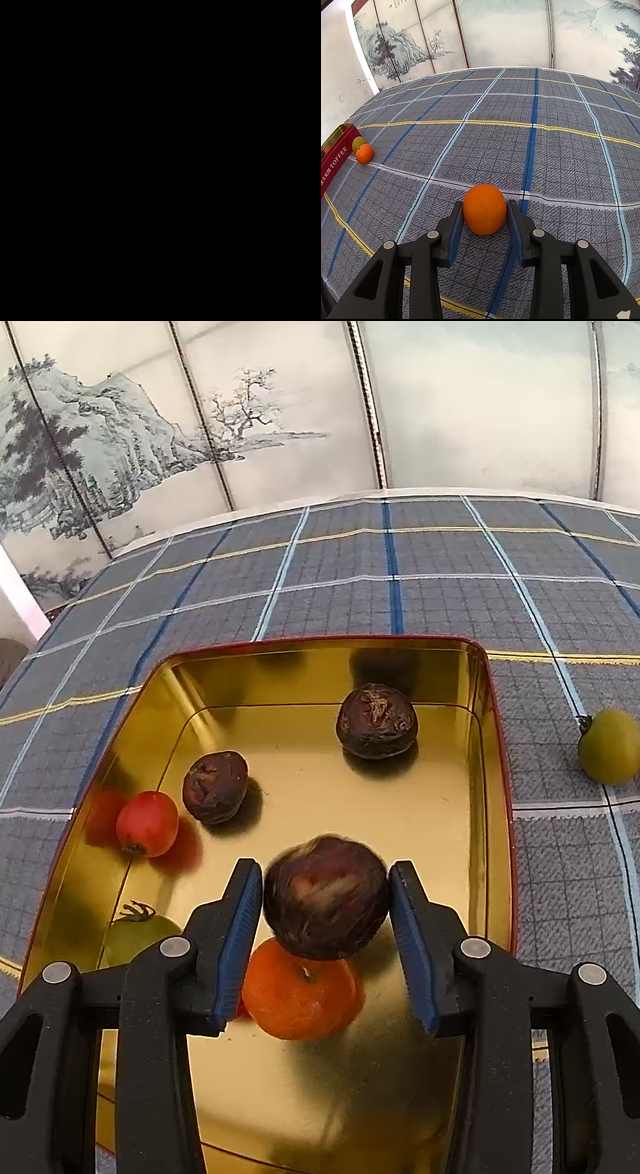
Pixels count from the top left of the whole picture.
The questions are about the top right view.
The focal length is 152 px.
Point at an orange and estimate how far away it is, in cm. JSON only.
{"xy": [484, 208], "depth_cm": 10.6}
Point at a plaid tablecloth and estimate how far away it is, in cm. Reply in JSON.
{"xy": [560, 147], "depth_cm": 16.9}
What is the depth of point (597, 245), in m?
0.09
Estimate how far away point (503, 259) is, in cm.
10.3
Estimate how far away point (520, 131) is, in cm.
19.7
